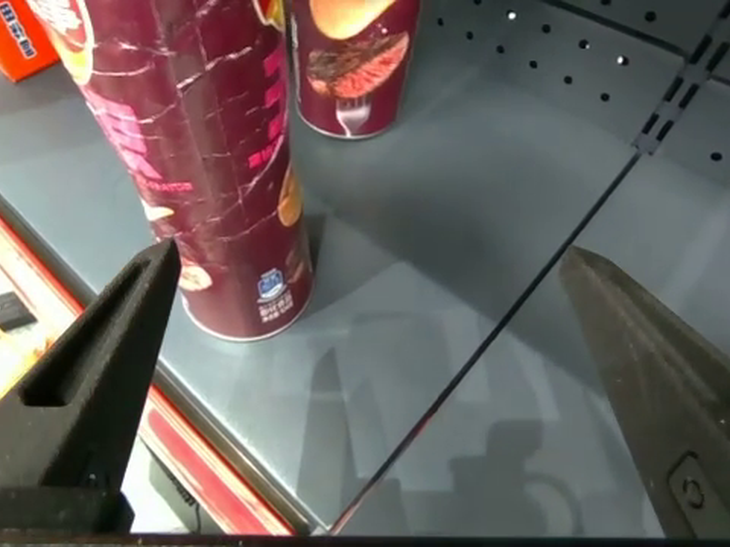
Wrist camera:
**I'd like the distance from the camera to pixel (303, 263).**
~226 mm.

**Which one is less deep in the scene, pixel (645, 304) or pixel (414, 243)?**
Pixel (645, 304).

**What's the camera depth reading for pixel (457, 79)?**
~359 mm.

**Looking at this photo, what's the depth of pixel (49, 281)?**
~255 mm.

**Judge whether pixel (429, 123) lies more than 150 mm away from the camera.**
Yes.

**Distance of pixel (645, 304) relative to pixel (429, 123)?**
~262 mm.

